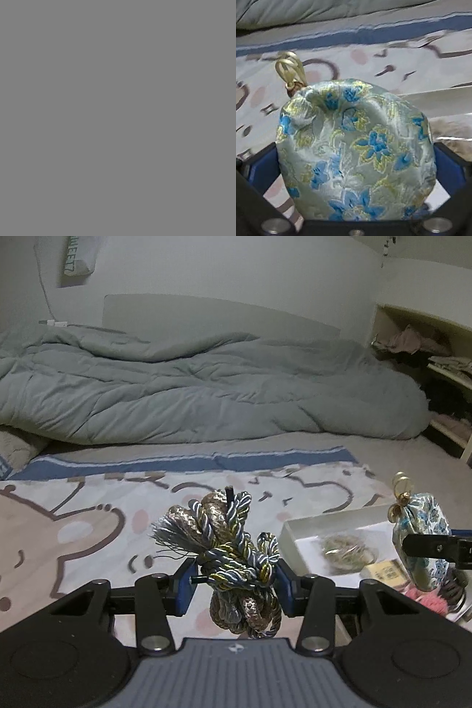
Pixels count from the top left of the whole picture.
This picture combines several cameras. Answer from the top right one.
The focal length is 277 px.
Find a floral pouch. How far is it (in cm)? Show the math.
Position in the image: (356, 154)
Edges: (276, 137), (431, 136)
Apparent size = sqrt((431 - 276)^2 + (137 - 136)^2) = 155 px
Actual size ≈ 7.1 cm
Depth = focal length * actual size / apparent size = 277 * 7.1 / 155 = 12.7 cm
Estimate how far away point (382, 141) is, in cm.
11.7
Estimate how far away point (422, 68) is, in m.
0.478
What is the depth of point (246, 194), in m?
0.067
